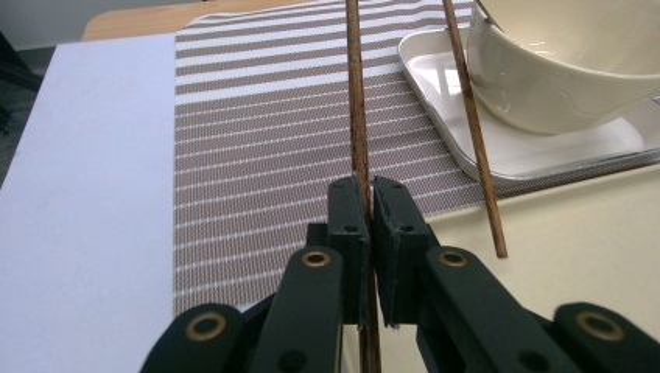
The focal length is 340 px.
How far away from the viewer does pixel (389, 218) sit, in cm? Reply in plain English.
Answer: The camera sees pixel (389, 218) at a depth of 8.1 centimetres.
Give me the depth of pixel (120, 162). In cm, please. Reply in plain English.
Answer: The range from the camera to pixel (120, 162) is 20.6 centimetres.
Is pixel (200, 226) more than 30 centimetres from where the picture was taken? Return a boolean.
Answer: False
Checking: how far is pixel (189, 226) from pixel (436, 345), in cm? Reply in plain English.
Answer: As the crow flies, pixel (189, 226) to pixel (436, 345) is 15.0 centimetres.
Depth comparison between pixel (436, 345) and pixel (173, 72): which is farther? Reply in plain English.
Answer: Comparing how far pixel (436, 345) and pixel (173, 72) are from the camera, the farther is pixel (173, 72).
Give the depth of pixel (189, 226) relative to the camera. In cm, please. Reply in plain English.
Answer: Pixel (189, 226) sits 18.1 centimetres from the camera.
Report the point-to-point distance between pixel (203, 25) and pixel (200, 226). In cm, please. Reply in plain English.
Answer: Pixel (203, 25) and pixel (200, 226) are 21.0 centimetres apart.
